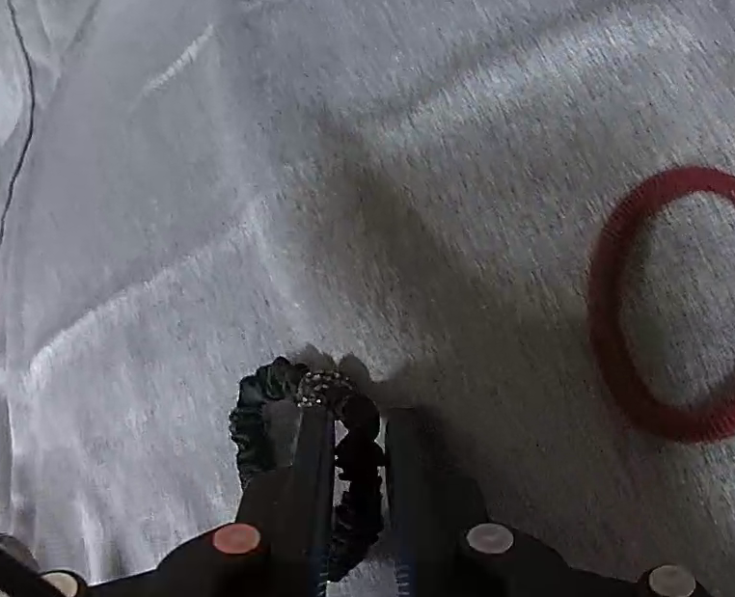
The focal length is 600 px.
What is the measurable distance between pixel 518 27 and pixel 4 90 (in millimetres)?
495

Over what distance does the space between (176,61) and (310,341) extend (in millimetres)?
182

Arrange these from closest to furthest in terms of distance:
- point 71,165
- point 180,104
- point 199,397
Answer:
1. point 199,397
2. point 180,104
3. point 71,165

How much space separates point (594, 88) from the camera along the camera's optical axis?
0.436 feet

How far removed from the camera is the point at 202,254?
0.665ft

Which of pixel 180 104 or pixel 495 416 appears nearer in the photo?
pixel 495 416

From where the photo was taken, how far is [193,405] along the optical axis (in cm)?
18.6

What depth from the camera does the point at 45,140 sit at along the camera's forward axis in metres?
0.371

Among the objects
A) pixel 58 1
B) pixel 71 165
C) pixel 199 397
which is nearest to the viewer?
pixel 199 397

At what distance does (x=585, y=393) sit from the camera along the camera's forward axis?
11.6 cm

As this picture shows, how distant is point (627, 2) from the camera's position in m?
0.133

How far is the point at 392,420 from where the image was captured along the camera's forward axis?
0.412 ft

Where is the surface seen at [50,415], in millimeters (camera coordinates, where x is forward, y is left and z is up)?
(256, 154, -59)

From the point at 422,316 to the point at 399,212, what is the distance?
0.099ft

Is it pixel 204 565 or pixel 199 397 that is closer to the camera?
pixel 204 565

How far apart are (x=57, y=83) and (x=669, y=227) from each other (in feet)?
1.476

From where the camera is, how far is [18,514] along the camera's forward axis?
10.40 inches

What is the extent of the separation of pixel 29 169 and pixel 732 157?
42.8 centimetres

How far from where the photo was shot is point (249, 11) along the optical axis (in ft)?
0.775

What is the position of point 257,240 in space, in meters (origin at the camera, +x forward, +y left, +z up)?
(0.186, 0.035, 0.018)

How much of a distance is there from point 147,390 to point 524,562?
6.47 inches

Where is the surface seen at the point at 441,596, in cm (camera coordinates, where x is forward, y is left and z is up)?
(7.5, -1.0, -4.2)

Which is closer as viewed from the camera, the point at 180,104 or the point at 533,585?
the point at 533,585
